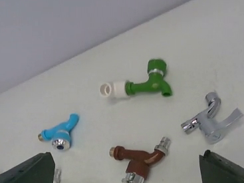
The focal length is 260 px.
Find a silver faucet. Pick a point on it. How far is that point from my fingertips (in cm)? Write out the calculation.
Where the fingertips would meet: at (126, 157), depth ≈ 14.9 cm
Silver faucet: at (214, 120), depth ≈ 41.1 cm
Ahead = object depth - fingertip depth = 41.1 - 14.9 = 26.2 cm
Right of the fingertips ≈ 13.8 cm
Down from the fingertips ≈ -2.8 cm
Distance = √(ahead² + right² + down²) = √(26.2² + 13.8² + (-2.8)²) = 29.7 cm
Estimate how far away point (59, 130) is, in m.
0.577
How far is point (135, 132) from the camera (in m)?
0.505
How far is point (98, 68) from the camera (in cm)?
66.7
